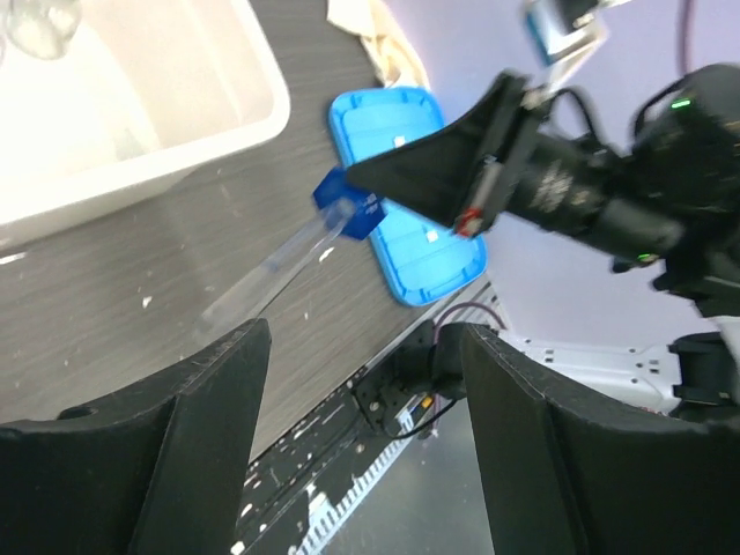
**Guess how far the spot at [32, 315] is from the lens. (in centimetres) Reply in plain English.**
The spot at [32, 315] appears at a camera distance of 36.0 cm.

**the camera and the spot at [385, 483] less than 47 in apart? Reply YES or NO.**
YES

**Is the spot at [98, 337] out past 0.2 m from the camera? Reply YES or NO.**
YES

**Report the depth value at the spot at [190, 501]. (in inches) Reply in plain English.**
Relative to the camera, the spot at [190, 501] sits at a depth of 3.2 in.

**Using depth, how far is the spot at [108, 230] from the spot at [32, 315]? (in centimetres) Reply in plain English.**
The straight-line distance between the spot at [108, 230] and the spot at [32, 315] is 9.6 cm.

